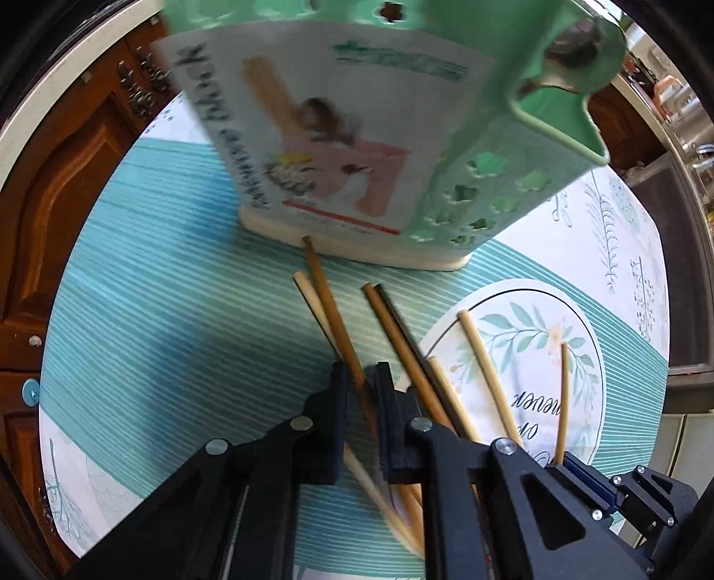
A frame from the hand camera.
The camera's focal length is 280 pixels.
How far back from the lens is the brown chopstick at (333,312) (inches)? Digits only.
5.2
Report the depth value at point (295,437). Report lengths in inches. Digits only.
2.8
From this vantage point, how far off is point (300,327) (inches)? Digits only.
5.1
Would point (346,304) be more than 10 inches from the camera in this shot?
No
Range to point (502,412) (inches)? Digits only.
5.3
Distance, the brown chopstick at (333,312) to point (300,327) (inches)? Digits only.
0.7
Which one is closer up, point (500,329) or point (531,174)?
point (531,174)
